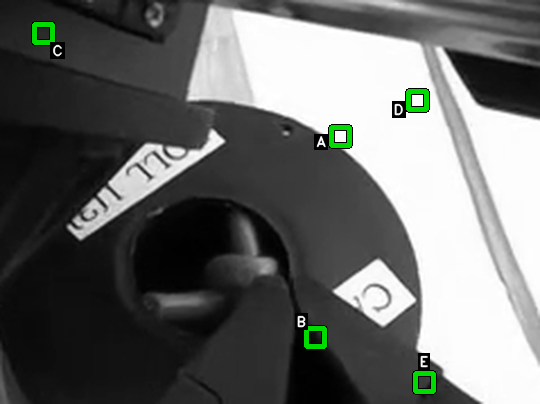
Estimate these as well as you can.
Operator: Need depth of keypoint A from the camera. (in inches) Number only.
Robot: 6.2
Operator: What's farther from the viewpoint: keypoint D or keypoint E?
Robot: keypoint D
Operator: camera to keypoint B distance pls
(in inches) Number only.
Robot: 3.3
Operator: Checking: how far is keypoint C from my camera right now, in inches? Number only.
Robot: 2.8
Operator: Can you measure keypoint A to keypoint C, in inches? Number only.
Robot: 3.7
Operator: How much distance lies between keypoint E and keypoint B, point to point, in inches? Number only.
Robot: 0.6
